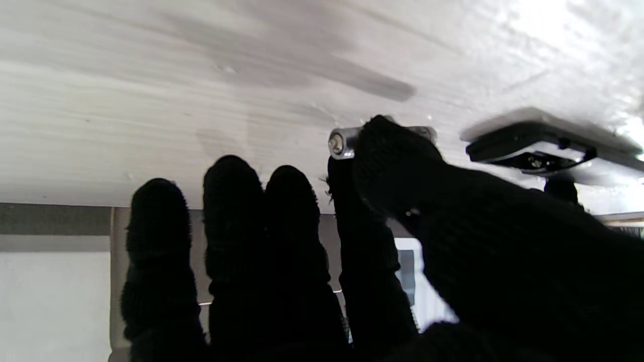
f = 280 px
Prompt: I want to know how far the remote seen at (534, 146) is from the camera. No need to be exact.
Response: 0.13 m.

Prompt: Work out how far the remote seen at (534, 146) is from the spot at pixel (130, 29). No need to be exact.
Response: 0.16 m.

Prompt: Taking 0.12 m as the threshold, is the spot at pixel (138, 249) beyond it from the camera?
Response: No.

Prompt: Let me know the depth of the spot at pixel (17, 192). No need to be exact.
Response: 0.26 m.

